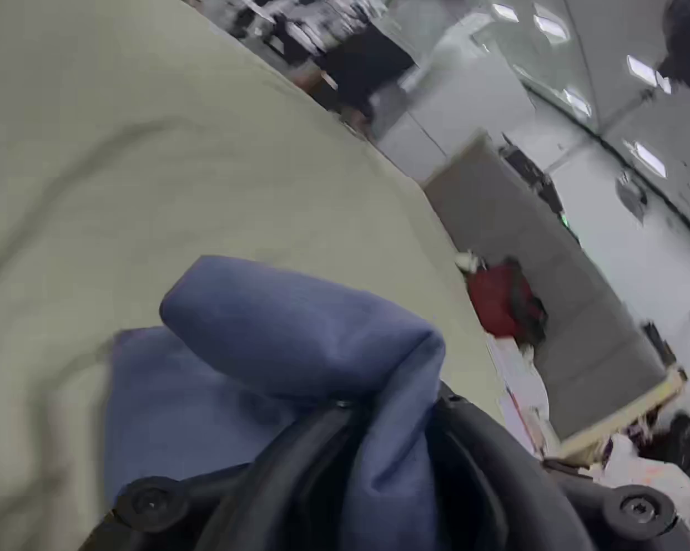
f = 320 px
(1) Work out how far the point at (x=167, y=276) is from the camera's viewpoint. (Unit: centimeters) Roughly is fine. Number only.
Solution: 24
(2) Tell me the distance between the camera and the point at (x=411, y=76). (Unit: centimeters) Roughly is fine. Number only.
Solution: 305
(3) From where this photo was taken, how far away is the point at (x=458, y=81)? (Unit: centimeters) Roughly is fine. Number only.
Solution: 261
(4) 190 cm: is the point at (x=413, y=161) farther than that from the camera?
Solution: yes
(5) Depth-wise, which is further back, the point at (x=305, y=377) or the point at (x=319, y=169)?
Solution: point at (x=319, y=169)
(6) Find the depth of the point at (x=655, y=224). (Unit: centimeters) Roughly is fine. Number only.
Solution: 386
